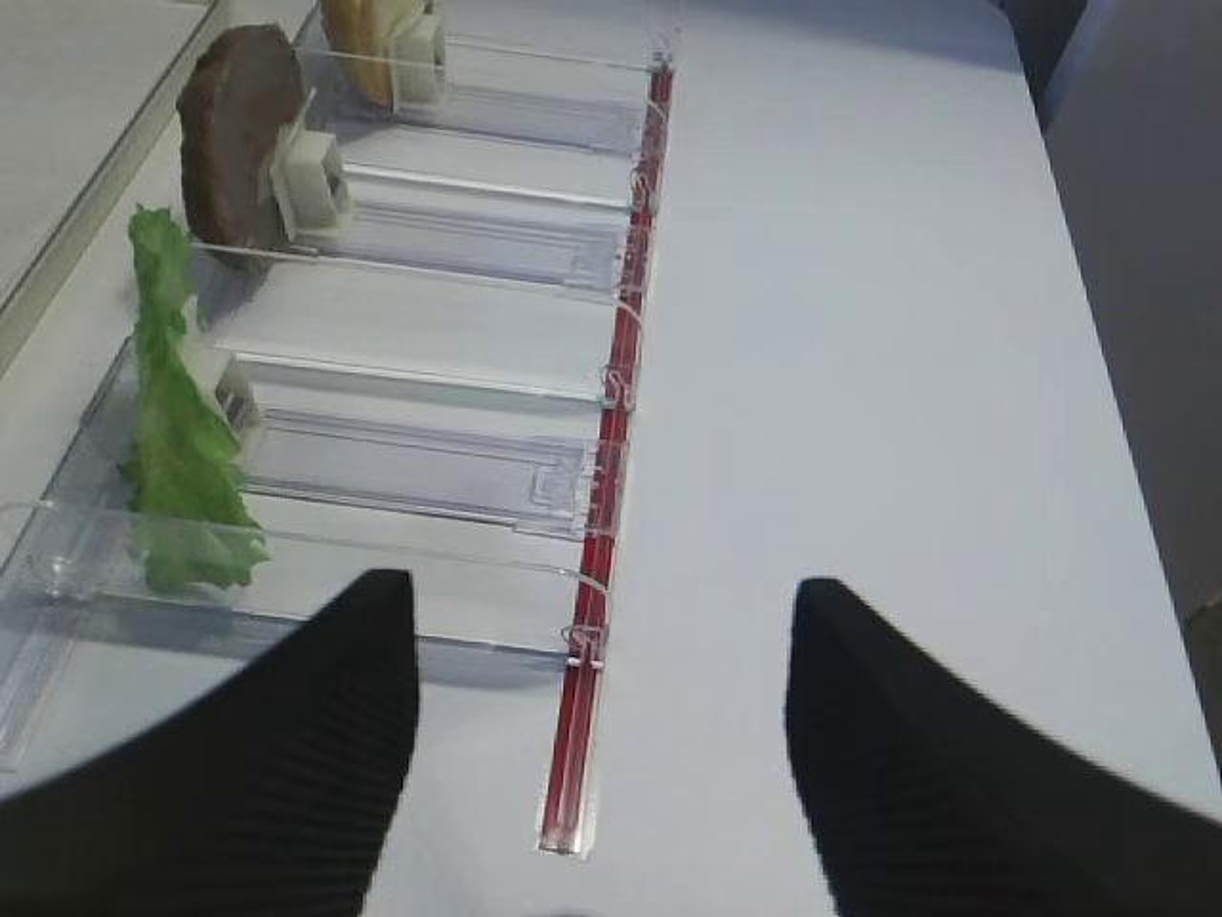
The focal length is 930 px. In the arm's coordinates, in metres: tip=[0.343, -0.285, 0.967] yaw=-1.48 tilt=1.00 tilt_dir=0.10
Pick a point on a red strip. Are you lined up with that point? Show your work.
Red strip: pixel (579, 702)
Going straight down, the gripper lands at: (615, 874)
Gap right in the picture ≈ -0.011 m
Gap up in the picture ≈ 0.048 m
Picture right, in the arm's axes = (cos(yaw), sin(yaw)) = (cos(-1.48), sin(-1.48)) = (0.091, -0.996)
Picture up, in the arm's axes = (-sin(yaw), cos(yaw)) = (0.996, 0.091)
Move = gap right × picture right + gap up × picture up = -0.011 × (0.091, -0.996) + 0.048 × (0.996, 0.091) = (0.047, 0.015) m
Goal = tip + move = (0.343, -0.285) + (0.047, 0.015) = (0.390, -0.270) m
Distance to move = √(0.047² + 0.015²) = 0.049 m
Lined up (within 0.02 m)? 0.049 ≥ 0.02, so no
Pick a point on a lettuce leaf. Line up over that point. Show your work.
Lettuce leaf: pixel (184, 467)
Going straight down, the gripper lands at: (615, 874)
Gap right in the picture ≈ -0.119 m
Gap up in the picture ≈ 0.091 m
Picture right, in the arm's axes = (cos(yaw), sin(yaw)) = (cos(-1.48), sin(-1.48)) = (0.091, -0.996)
Picture up, in the arm's axes = (-sin(yaw), cos(yaw)) = (0.996, 0.091)
Move = gap right × picture right + gap up × picture up = -0.119 × (0.091, -0.996) + 0.091 × (0.996, 0.091) = (0.080, 0.127) m
Goal = tip + move = (0.343, -0.285) + (0.080, 0.127) = (0.423, -0.158) m
Distance to move = √(0.080² + 0.127²) = 0.150 m
Already lined up (within 0.02 m)? 0.150 ≥ 0.02, so no
